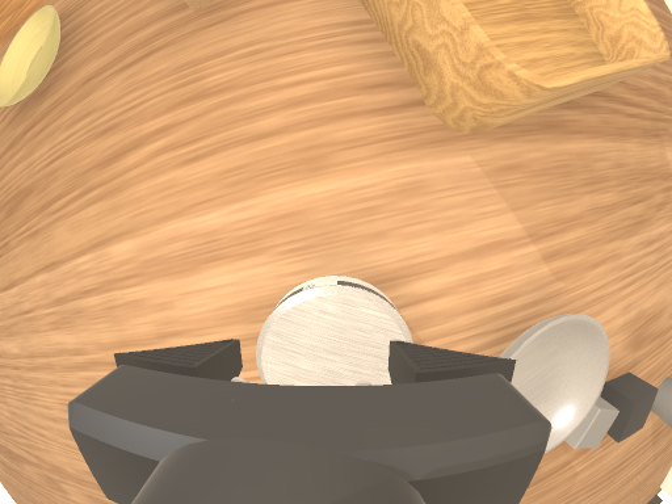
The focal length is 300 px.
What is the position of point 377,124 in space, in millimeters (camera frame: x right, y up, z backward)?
(25, 77, -166)

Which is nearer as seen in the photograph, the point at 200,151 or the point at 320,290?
the point at 320,290

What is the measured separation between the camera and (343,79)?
0.537 ft

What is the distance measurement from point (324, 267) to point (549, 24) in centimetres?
27.4

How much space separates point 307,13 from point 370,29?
0.149 ft

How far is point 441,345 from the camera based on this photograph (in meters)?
0.179

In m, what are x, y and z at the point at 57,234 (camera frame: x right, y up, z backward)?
(-0.240, 0.015, -0.176)

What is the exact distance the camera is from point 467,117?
0.470 ft

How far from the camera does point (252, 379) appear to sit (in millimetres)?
183

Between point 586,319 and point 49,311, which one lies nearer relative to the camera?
point 586,319

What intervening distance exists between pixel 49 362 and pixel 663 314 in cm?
65.7

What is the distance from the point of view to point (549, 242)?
0.172 m

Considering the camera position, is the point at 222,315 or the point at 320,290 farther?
the point at 222,315

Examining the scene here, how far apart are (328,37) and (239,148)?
95mm

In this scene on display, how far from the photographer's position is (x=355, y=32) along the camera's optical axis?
0.524 feet

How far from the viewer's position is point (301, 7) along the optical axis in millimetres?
158

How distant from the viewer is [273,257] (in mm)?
175
